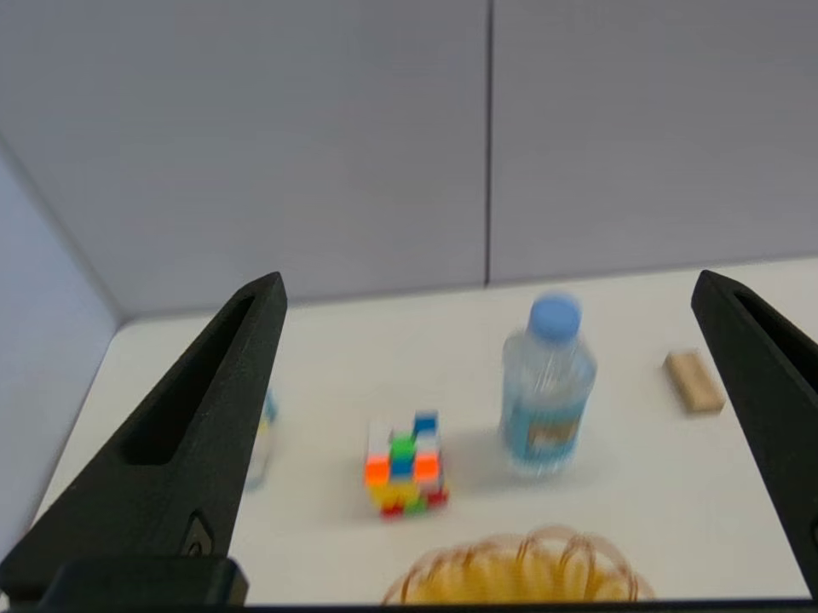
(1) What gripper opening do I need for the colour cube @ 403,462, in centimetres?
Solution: Just about 5.8 cm.
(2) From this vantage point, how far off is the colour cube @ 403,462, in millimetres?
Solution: Its depth is about 415 mm.
